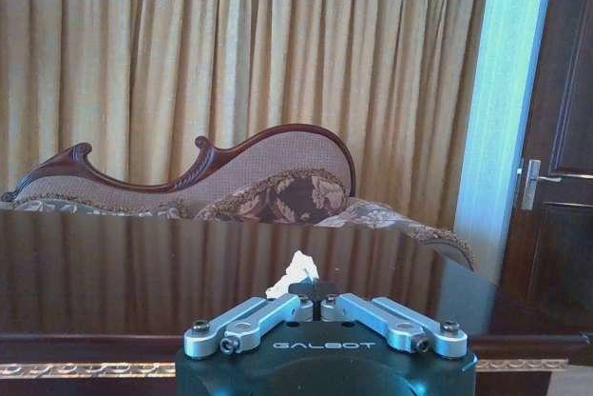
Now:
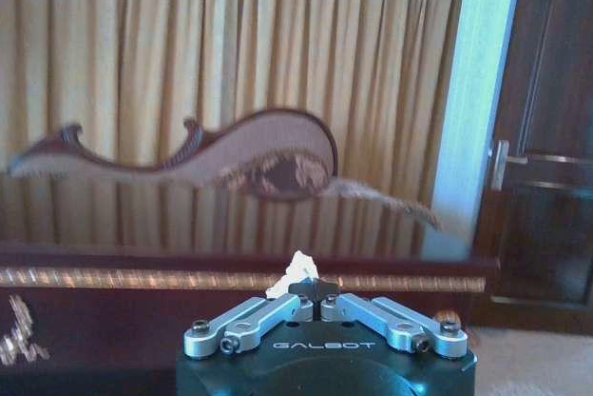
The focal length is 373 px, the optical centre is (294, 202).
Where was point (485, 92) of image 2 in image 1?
[512, 107]
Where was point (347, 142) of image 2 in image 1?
[364, 159]
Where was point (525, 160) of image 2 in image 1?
[558, 179]
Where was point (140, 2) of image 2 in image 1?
[152, 19]
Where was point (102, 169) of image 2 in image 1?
[110, 190]
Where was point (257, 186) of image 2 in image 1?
[271, 208]
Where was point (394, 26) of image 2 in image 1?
[412, 39]
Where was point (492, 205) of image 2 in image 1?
[522, 226]
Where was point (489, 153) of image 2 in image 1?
[519, 171]
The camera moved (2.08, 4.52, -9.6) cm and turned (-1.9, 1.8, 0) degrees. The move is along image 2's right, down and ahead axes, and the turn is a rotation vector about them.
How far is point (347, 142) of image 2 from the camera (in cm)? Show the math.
In image 1: (364, 159)
Lens distortion: small
Without the rotation = (364, 159) rotated by (1.9, -1.8, 0) degrees = (352, 147)
Disparity in x = 352 - 347 = 5 px, too small to triangulate
Depth ≈ 268.2 cm
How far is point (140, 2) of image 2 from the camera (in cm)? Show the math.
In image 1: (152, 19)
Lens distortion: small
Without the rotation = (152, 19) rotated by (1.9, -1.8, 0) degrees = (136, 1)
Disparity in x = 136 - 140 = -4 px, too small to triangulate
Depth ≈ 226.3 cm
